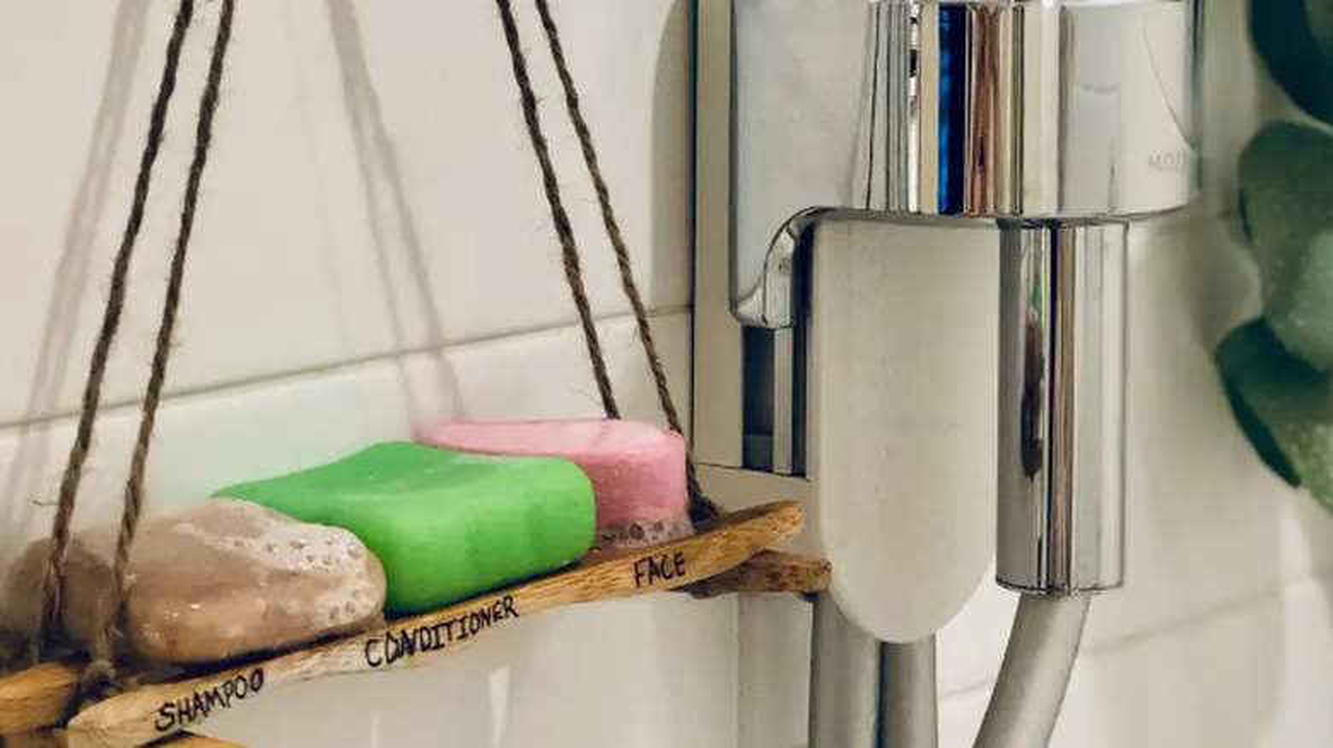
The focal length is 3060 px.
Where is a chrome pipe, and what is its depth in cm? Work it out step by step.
Pixel: (1062, 409)
Edge pixels: (1062, 227), (1062, 593)
Size in pixels = 593 - 227 = 366 px
Actual size ≈ 8.0 cm
Depth = focal length · actual size / size in pixels = 3060 · 8.0 / 366 = 66.9 cm
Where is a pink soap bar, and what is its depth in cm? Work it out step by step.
Pixel: (609, 465)
Edge pixels: (445, 424), (687, 502)
Size in pixels = √((687 - 445)² + (502 - 424)²) = 254 px
Actual size ≈ 5.0 cm
Depth = focal length · actual size / size in pixels = 3060 · 5.0 / 254 = 60.2 cm
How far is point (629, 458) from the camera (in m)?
0.592
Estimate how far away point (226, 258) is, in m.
0.576
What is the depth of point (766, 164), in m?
0.650
